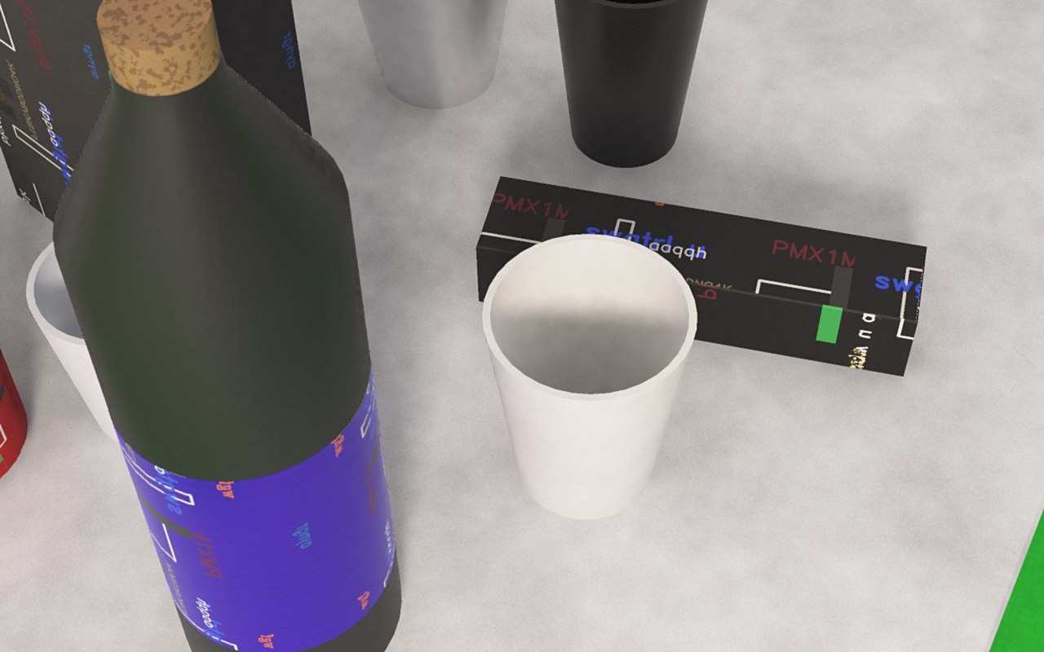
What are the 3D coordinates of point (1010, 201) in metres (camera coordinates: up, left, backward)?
(0.060, -0.235, -0.825)

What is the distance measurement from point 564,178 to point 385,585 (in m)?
0.264

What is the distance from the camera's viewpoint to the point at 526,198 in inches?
30.61

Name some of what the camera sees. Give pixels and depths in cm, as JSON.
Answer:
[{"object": "bottle", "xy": [231, 344], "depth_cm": 49.2}]

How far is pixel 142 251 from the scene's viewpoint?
1.562 ft

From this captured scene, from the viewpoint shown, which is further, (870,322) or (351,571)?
(870,322)

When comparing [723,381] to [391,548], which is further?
[723,381]

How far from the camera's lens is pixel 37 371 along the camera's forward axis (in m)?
0.769

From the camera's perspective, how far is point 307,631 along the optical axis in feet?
2.053

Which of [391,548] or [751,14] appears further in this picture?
[751,14]

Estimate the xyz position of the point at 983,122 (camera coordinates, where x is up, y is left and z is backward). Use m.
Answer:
(0.102, -0.231, -0.859)

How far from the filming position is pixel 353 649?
65.4cm

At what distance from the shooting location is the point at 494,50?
858mm

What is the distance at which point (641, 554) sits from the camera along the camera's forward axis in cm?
70.5

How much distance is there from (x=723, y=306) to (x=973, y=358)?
0.117 meters

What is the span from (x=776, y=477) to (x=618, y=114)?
0.193 m

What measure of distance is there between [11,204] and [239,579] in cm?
31.9

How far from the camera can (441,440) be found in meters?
0.742
